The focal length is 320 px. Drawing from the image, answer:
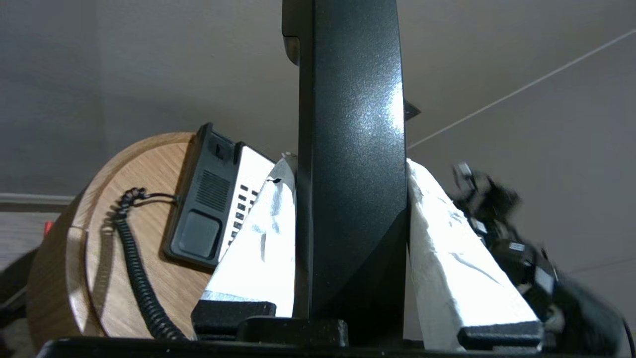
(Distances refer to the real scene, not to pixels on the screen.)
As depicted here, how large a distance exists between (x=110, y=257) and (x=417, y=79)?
0.666 m

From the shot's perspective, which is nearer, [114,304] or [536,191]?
[114,304]

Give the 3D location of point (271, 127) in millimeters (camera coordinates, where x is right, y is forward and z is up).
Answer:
(-110, 722, 126)

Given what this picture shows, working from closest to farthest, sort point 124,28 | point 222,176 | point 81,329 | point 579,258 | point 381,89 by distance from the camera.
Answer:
1. point 381,89
2. point 81,329
3. point 124,28
4. point 222,176
5. point 579,258

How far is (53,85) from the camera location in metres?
0.448

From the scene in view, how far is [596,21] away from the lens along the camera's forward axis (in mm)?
711

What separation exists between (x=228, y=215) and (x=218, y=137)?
0.126 metres

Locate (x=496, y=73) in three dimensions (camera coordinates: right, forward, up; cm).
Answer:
(44.0, 80.3, 27.5)

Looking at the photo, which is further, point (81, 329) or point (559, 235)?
point (559, 235)

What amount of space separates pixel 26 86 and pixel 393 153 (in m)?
0.556

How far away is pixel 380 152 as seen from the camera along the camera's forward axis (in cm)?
9.9

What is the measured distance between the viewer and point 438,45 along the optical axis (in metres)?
0.635

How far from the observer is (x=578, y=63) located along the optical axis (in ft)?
2.787

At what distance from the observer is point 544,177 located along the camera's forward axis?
34.28 inches

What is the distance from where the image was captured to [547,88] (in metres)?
0.885

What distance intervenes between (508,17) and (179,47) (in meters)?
0.596

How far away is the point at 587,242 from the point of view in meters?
0.800

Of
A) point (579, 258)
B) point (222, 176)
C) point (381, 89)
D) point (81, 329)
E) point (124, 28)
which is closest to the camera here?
point (381, 89)

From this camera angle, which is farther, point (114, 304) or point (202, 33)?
point (202, 33)

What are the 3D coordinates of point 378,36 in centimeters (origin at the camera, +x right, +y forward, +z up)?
(1.9, 10.5, 4.8)

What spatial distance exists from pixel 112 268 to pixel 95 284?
0.025 meters

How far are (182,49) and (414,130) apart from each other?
2.345ft

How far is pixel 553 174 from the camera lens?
2.818 feet
